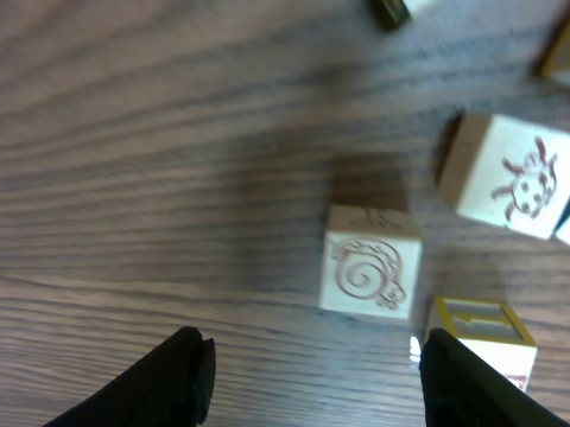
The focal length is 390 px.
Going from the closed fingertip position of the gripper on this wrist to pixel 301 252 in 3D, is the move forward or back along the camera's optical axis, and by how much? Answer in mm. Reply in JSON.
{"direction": "forward", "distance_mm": 64}

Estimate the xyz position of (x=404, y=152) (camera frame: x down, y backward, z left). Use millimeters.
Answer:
(-22, -139, -44)

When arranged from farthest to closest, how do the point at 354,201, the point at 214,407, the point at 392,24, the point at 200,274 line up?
the point at 214,407 → the point at 200,274 → the point at 354,201 → the point at 392,24

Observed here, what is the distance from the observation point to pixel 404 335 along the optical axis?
0.16 meters

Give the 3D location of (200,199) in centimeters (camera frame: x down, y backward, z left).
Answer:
(-0.6, -15.9, 3.4)

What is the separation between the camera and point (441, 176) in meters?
0.14

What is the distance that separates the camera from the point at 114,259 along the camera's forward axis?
0.17 metres

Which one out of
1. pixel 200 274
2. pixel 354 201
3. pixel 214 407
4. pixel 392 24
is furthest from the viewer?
pixel 214 407

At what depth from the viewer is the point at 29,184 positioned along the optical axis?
17.1 centimetres

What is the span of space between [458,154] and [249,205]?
0.262 ft

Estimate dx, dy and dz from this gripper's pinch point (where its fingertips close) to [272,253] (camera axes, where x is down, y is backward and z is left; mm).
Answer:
(-17, -66, 9)

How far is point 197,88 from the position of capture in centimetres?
14.6

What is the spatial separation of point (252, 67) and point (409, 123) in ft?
0.20

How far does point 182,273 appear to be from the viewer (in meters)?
0.17

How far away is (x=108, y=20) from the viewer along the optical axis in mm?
144

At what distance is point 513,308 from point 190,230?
0.448 feet

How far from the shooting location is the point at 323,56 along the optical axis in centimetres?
13.5

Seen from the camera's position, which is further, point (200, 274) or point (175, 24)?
point (200, 274)

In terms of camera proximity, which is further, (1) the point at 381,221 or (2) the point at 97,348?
(2) the point at 97,348

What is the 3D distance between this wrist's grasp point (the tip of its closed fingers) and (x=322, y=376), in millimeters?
91

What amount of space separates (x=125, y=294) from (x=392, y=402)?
13.2 cm

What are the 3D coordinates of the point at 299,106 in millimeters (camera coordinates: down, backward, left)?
(-39, -141, -6)

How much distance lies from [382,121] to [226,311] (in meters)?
0.10

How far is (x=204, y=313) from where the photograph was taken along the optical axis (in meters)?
0.18

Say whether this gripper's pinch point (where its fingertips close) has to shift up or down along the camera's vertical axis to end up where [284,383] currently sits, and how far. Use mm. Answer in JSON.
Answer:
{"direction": "down", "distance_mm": 46}

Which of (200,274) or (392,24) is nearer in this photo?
(392,24)

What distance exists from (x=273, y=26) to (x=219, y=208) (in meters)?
0.07
